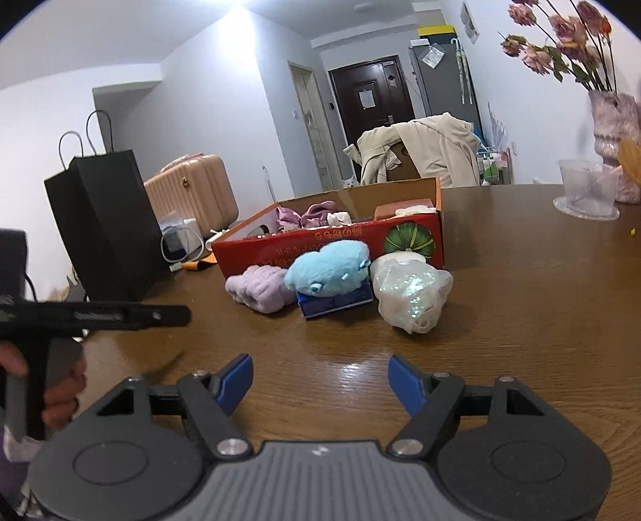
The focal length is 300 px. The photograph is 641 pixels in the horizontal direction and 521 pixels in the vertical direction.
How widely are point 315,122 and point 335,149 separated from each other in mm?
592

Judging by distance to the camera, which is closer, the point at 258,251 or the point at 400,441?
the point at 400,441

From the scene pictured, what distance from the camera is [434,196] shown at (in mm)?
484

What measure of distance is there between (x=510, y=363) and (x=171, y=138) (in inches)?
156.17

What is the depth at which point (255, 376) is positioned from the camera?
0.253m

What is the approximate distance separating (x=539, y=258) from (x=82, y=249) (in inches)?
30.04

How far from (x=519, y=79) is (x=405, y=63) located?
11.431ft

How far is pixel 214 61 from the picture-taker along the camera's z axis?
7.728 ft

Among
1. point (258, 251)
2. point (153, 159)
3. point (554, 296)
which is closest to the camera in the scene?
point (554, 296)

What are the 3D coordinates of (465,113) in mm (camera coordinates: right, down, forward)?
(1420, -1755, 2334)

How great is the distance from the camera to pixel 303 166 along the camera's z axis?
10.441 ft

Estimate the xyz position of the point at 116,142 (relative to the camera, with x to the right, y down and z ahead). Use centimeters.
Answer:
(-308.1, -220.0, 325.3)

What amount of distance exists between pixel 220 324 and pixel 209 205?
51.6 centimetres

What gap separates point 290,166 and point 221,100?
1.101 metres

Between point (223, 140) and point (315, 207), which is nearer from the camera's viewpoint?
point (315, 207)

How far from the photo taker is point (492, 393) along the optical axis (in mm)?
74

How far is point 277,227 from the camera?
578 millimetres

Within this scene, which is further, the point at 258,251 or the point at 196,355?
the point at 258,251

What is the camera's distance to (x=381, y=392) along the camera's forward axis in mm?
203

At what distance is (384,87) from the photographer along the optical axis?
3813 mm

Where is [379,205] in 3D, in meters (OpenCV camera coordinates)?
(0.103, -0.150, 0.513)

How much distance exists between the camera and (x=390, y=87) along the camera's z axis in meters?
3.783

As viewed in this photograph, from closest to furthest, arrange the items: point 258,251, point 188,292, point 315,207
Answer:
point 258,251, point 188,292, point 315,207
